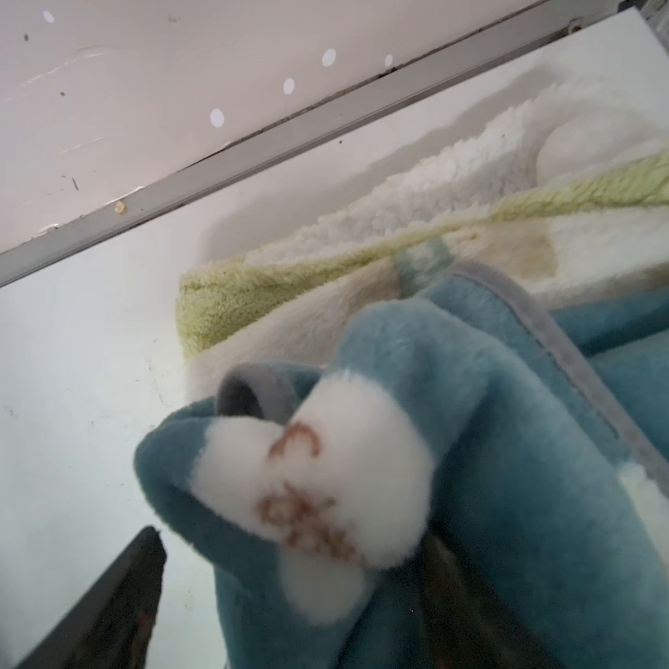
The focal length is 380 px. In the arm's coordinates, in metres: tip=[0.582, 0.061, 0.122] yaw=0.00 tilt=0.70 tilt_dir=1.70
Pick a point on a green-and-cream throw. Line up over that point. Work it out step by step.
Green-and-cream throw: at (237, 299)
Spot straight below the gripper: (308, 485)
Offset right in the image ≈ -0.030 m
Offset up in the image ≈ 0.081 m
Image right, in the arm's axes = (cos(yaw), sin(yaw)) = (cos(0.00), sin(0.00)) = (1.000, 0.000)
Image up, in the arm's axes = (-sin(yaw), cos(yaw)) = (0.000, 1.000)
Move = offset right × image right + offset up × image up = -0.030 × (1.000, 0.000) + 0.081 × (0.000, 1.000) = (-0.030, 0.081) m
Target = tip + move = (0.582, 0.061) + (-0.030, 0.081) = (0.552, 0.142) m
Length of the move = √((-0.030)² + 0.081²) = 0.086 m
Lined up to begin with (within 0.02 m)? 0.086 ≥ 0.02, so no
